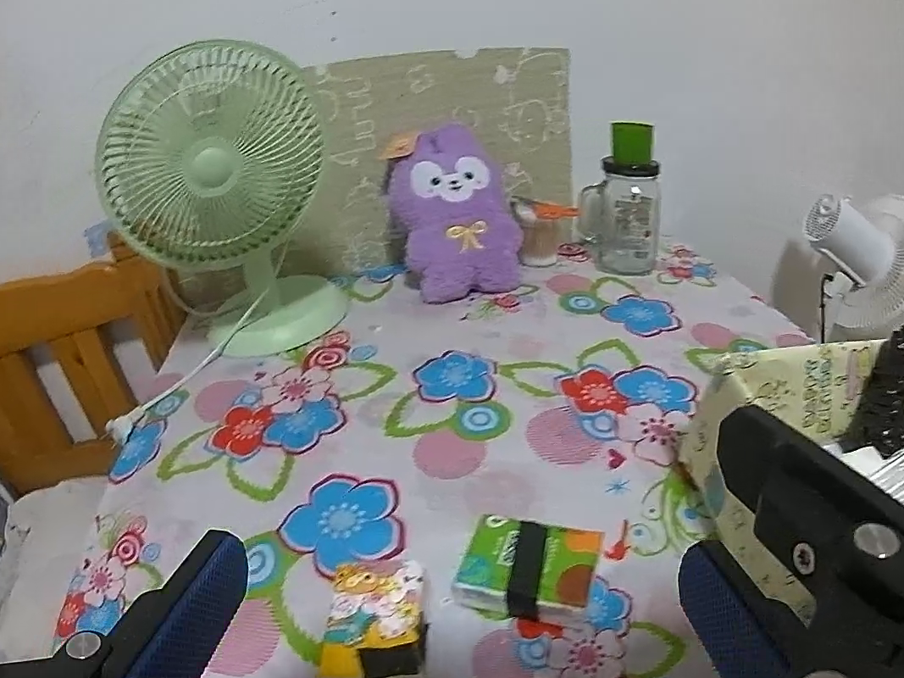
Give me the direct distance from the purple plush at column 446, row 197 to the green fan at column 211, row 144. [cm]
The distance is about 27.3cm.
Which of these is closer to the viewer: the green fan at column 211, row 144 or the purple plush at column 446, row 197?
The green fan is closest.
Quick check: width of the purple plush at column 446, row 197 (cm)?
11.9cm
